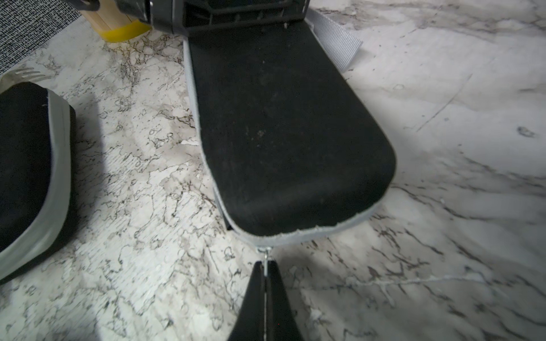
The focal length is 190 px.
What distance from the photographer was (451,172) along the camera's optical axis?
0.330 feet

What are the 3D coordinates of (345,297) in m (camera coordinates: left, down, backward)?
(-0.037, 0.058, -0.090)

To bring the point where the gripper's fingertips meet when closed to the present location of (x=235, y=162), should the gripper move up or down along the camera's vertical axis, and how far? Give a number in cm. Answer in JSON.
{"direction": "up", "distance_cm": 5.2}

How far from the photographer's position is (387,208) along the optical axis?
0.332 feet

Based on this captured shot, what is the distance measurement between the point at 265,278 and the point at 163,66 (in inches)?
9.51

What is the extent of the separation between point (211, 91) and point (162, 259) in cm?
10.2

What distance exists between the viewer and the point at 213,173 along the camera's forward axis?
8.0cm

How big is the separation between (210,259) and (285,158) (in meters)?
0.08

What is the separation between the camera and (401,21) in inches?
6.18

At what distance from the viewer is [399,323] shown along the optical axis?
0.268 ft

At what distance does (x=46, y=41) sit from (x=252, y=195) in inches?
24.06

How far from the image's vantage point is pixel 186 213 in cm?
13.2

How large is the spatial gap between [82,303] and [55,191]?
0.07 metres

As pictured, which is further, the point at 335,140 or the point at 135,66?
the point at 135,66

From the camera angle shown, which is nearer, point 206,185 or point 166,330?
point 166,330

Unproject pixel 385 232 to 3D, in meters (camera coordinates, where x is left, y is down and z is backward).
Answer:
(-0.061, 0.032, -0.097)

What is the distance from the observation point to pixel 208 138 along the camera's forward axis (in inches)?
3.45

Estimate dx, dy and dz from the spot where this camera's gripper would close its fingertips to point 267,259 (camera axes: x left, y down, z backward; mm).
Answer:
(0, -6, -2)

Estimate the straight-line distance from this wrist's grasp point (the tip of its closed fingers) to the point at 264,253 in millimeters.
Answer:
12

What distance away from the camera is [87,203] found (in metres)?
0.16

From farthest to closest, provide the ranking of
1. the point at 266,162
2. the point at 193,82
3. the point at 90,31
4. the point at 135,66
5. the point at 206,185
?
1. the point at 90,31
2. the point at 135,66
3. the point at 206,185
4. the point at 193,82
5. the point at 266,162

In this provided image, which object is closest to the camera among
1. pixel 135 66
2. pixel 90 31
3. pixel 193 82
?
pixel 193 82

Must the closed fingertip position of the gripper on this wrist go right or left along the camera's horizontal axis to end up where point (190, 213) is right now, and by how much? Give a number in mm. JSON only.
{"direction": "left", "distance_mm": 52}

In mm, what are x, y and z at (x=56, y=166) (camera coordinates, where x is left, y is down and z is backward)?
(164, 1, -150)

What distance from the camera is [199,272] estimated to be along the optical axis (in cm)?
11.2

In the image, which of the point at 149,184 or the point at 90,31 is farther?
the point at 90,31

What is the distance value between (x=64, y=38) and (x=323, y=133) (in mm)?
557
